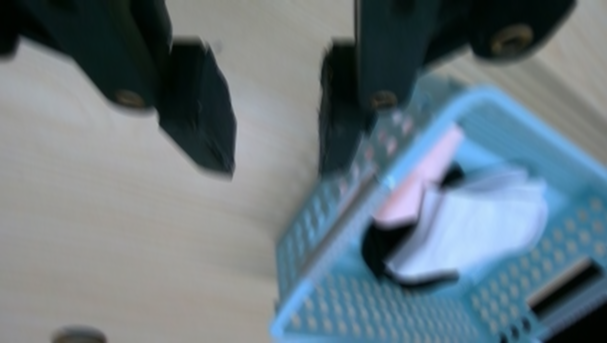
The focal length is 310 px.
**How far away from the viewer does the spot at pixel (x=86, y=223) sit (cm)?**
23.8 cm.

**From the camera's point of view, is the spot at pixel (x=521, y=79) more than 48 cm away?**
Nope.

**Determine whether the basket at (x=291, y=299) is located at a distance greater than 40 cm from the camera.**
Nope.

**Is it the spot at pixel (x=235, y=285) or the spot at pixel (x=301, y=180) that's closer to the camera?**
The spot at pixel (x=301, y=180).

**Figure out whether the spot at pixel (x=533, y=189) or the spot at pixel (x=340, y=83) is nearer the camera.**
The spot at pixel (x=340, y=83).

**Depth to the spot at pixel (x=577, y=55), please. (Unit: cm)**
23.3 cm.

